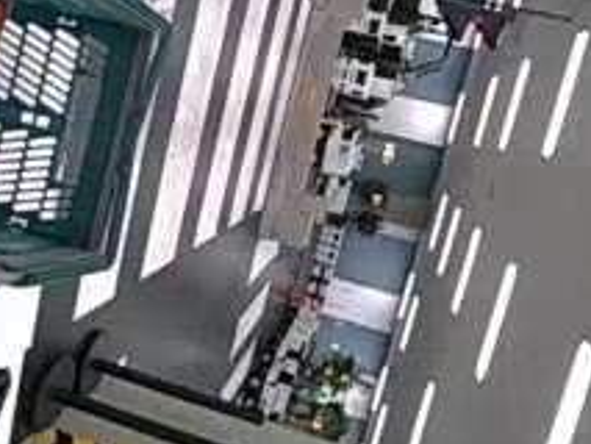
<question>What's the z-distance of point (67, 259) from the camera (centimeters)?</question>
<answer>40.4 centimeters</answer>
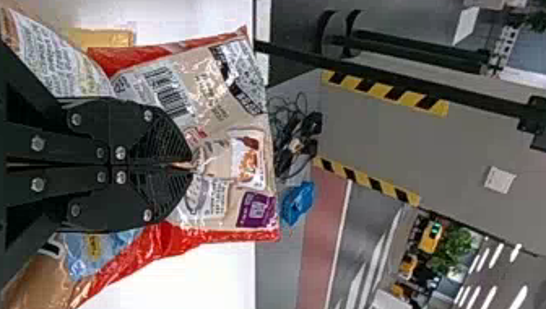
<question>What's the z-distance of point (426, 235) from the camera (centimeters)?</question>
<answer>937.3 centimeters</answer>
